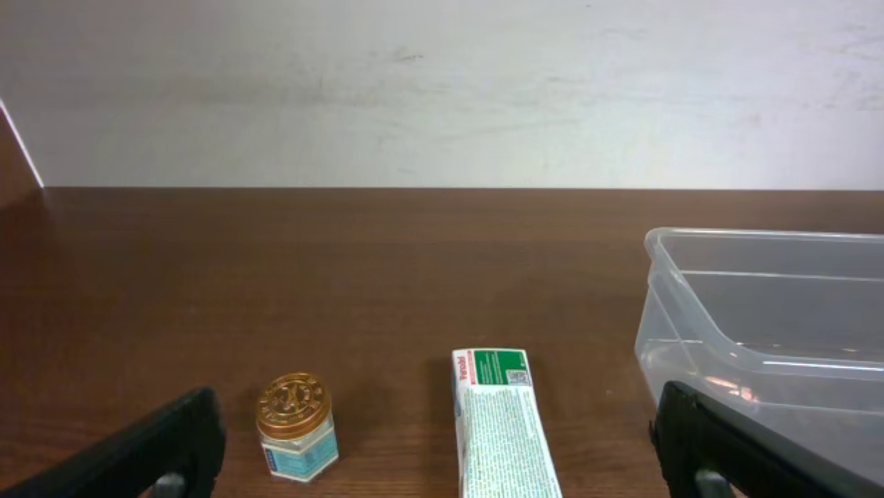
the jar sideways correction: 3 in left
gripper tip distance to the container seen at (763, 329): 14 in
tool-frame up/down offset to the jar: 5 in down
remaining stroke from the fingertips to the jar: 4 in
